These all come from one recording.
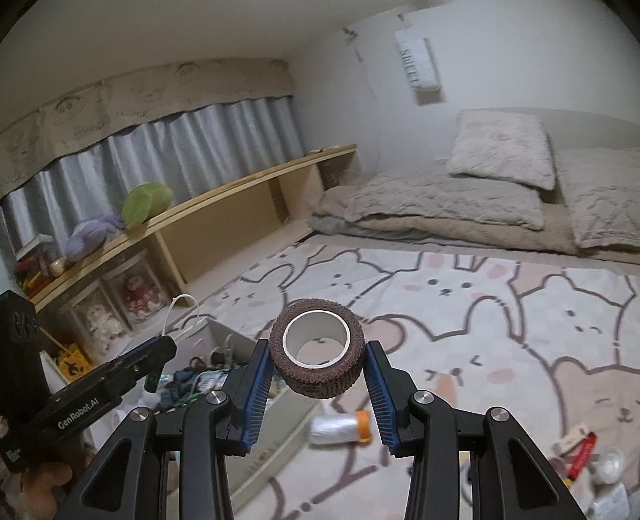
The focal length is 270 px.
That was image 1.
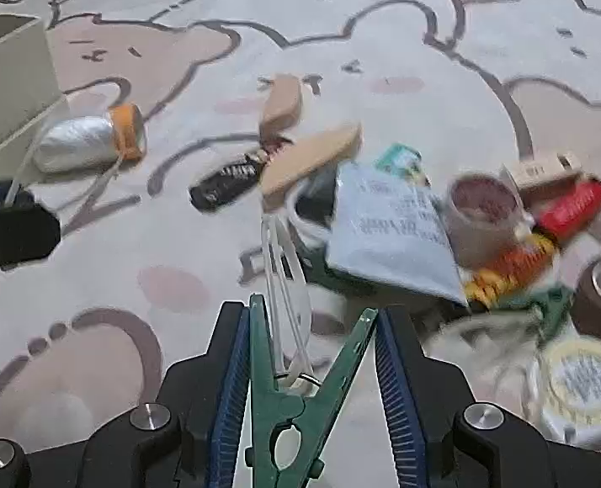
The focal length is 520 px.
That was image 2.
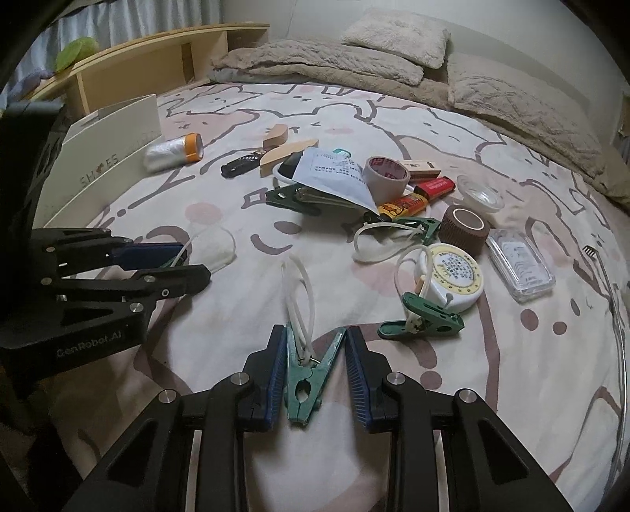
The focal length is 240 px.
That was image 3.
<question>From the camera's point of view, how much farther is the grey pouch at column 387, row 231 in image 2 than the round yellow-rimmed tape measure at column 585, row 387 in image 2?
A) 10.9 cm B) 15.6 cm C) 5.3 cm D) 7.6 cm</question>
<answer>C) 5.3 cm</answer>
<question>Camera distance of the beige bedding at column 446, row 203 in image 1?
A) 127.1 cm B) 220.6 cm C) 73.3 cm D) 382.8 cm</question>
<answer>C) 73.3 cm</answer>
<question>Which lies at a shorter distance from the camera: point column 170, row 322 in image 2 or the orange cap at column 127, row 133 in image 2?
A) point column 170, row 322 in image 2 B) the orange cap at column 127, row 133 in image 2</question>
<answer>A) point column 170, row 322 in image 2</answer>
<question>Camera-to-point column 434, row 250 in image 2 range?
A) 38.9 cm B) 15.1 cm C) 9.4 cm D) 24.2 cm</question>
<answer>D) 24.2 cm</answer>
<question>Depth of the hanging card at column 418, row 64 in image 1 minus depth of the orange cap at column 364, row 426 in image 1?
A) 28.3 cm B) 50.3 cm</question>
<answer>B) 50.3 cm</answer>
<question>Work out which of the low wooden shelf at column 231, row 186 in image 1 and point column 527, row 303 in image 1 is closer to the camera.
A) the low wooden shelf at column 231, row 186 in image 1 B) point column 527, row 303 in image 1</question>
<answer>B) point column 527, row 303 in image 1</answer>
